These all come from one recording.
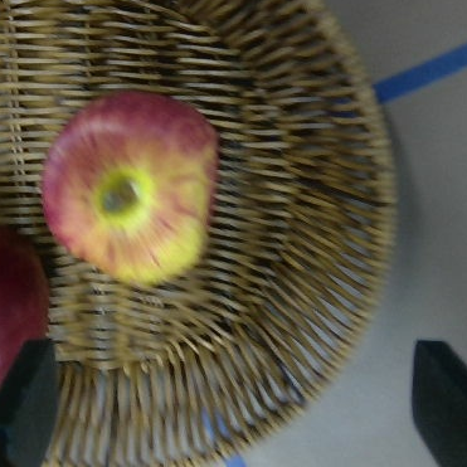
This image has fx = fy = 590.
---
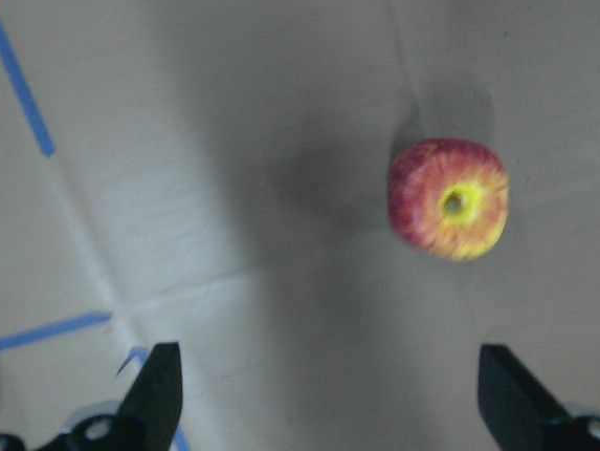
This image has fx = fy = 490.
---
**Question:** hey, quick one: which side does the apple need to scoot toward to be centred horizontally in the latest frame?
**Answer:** Left.

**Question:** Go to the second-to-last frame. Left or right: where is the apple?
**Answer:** Left.

